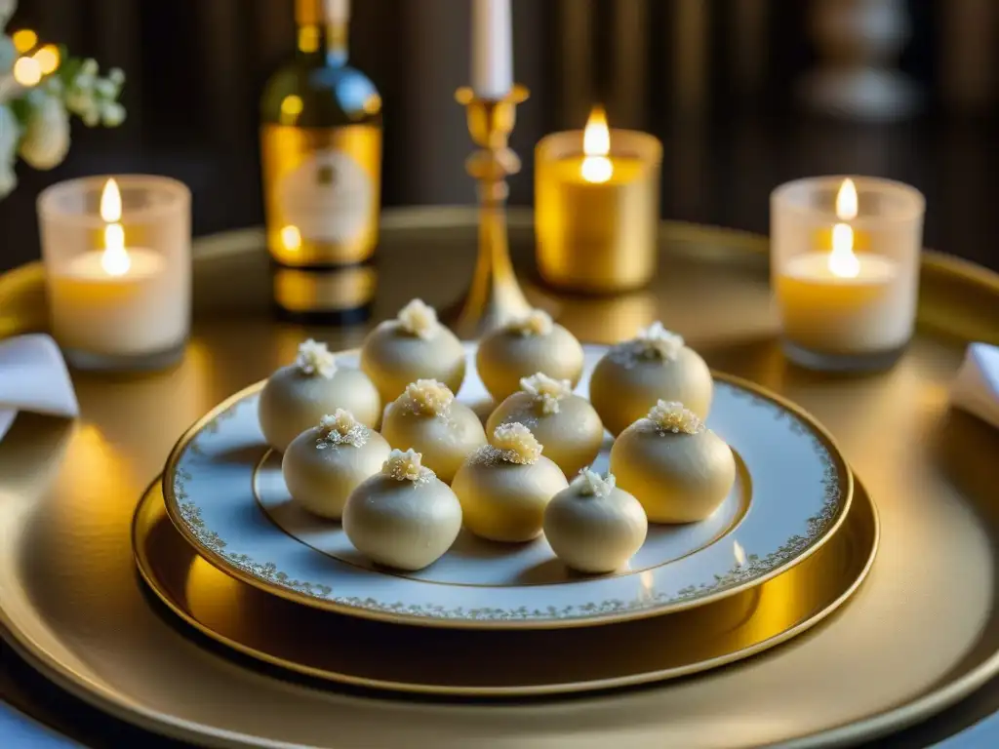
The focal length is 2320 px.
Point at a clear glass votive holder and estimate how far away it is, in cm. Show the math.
Pixel: (118, 268)
Opposite edges: (110, 177), (126, 369)
Size in the image = √((126 − 110)² + (369 − 177)²) = 193 px
Real size ≈ 9.1 cm
Depth = focal length × real size / size in the image = 2320 × 9.1 / 193 = 109.4 cm
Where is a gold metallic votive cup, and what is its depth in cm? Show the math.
Pixel: (596, 214)
Opposite edges: (592, 292), (613, 130)
Size in the image = √((613 − 592)² + (292 − 130)²) = 163 px
Real size ≈ 8.4 cm
Depth = focal length × real size / size in the image = 2320 × 8.4 / 163 = 119.6 cm
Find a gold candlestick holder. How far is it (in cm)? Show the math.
Pixel: (493, 240)
Opposite edges: (487, 332), (493, 99)
Size in the image = √((493 − 487)² + (332 − 99)²) = 233 px
Real size ≈ 11.6 cm
Depth = focal length × real size / size in the image = 2320 × 11.6 / 233 = 115.5 cm
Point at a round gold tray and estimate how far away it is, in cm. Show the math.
Pixel: (501, 651)
Opposite edges: (147, 581), (831, 611)
Size in the image = √((831 − 147)² + (611 − 581)²) = 685 px
Real size ≈ 25.3 cm
Depth = focal length × real size / size in the image = 2320 × 25.3 / 685 = 85.7 cm
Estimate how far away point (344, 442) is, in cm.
89.9
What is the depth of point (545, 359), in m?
0.986
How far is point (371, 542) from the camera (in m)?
0.863
